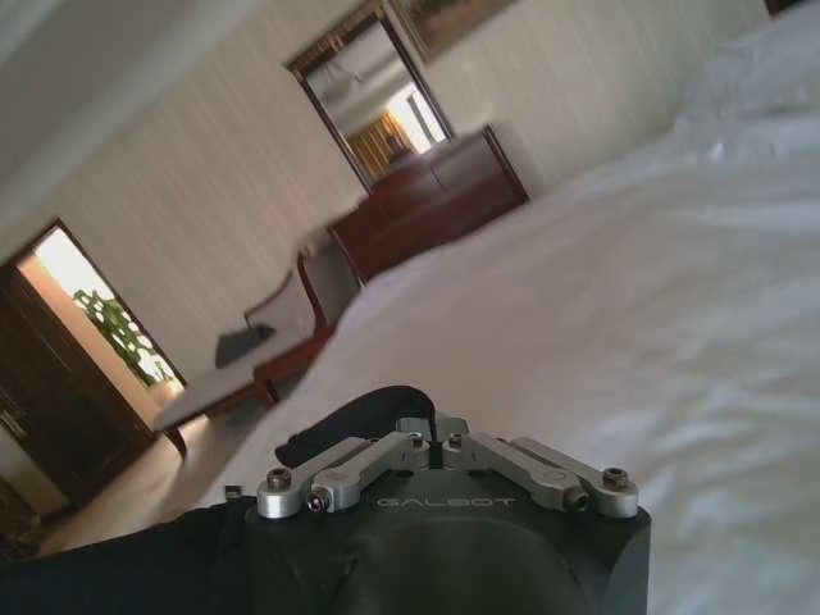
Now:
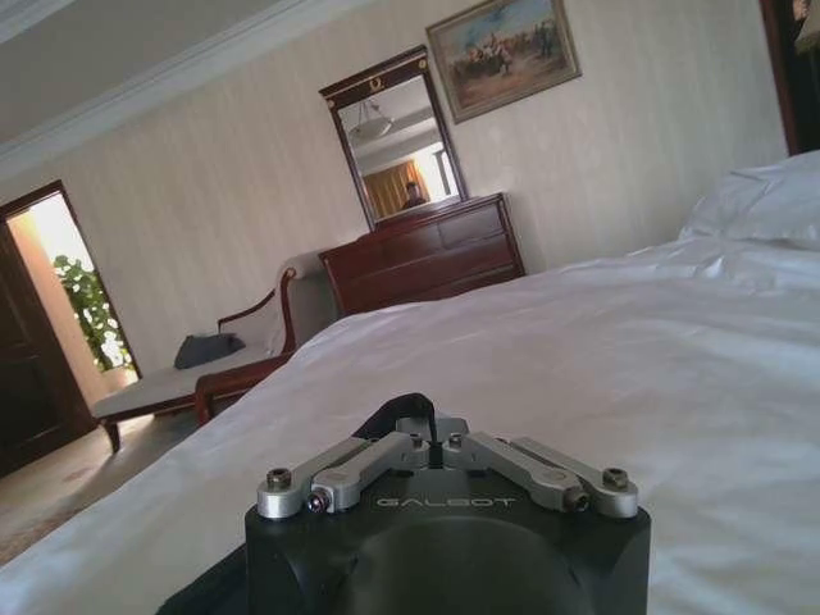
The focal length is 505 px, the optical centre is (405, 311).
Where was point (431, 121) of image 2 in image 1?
[397, 67]
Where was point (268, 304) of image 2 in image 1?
[288, 286]
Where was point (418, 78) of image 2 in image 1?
[377, 27]
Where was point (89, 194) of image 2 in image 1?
[88, 223]
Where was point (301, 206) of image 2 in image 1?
[295, 185]
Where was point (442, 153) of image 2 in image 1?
[415, 97]
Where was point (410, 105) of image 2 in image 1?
[373, 56]
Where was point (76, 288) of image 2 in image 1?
[100, 318]
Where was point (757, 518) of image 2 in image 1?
[794, 344]
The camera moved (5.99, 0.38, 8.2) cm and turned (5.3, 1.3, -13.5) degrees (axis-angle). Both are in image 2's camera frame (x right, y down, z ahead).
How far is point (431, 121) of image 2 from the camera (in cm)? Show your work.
Match in image 1: (397, 67)
Lens distortion: small
With the camera's turn undone = (397, 67) rotated by (-5.3, -1.3, 13.5) degrees = (436, 125)
Parallax in x = 436 - 431 = 5 px, too small to triangulate
Depth ≈ 314.0 cm
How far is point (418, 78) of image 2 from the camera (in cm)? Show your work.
Match in image 1: (377, 27)
Lens distortion: small
With the camera's turn undone = (377, 27) rotated by (-5.3, -1.3, 13.5) degrees = (426, 85)
Parallax in x = 426 - 418 = 8 px, too small to triangulate
Depth ≈ 309.6 cm
